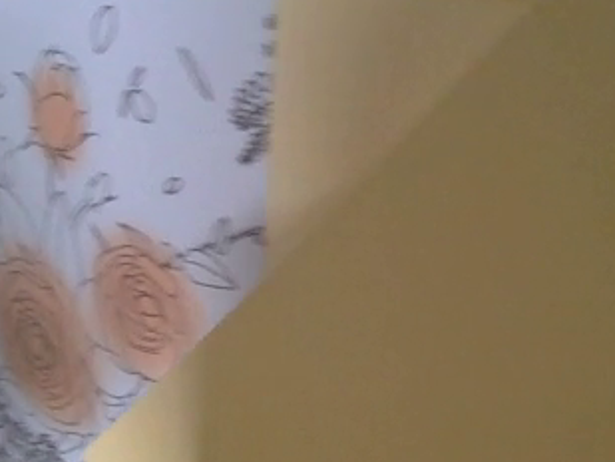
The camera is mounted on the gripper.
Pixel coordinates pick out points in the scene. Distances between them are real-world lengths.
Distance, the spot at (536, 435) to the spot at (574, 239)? 1.9 centimetres
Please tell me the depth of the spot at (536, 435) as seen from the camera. 7.2 centimetres
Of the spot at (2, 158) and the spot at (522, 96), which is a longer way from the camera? the spot at (2, 158)
